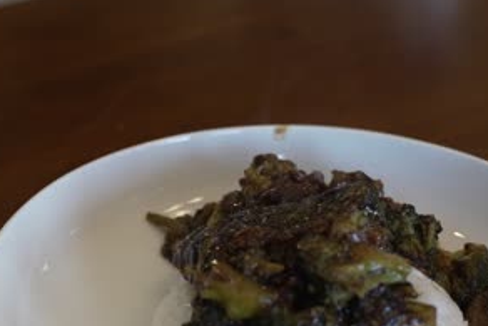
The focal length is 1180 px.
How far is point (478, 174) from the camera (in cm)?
50.4
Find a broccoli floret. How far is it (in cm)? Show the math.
Location: (465, 273)
Endpoints: (447, 291), (487, 249)
Size in the image = √((487 - 447)² + (291 - 249)²) = 58 px
Physical size ≈ 2.3 cm
Depth = focal length × physical size / size in the image = 1180 × 2.3 / 58 = 46.8 cm
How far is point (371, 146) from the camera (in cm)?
52.6
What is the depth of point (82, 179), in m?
0.502
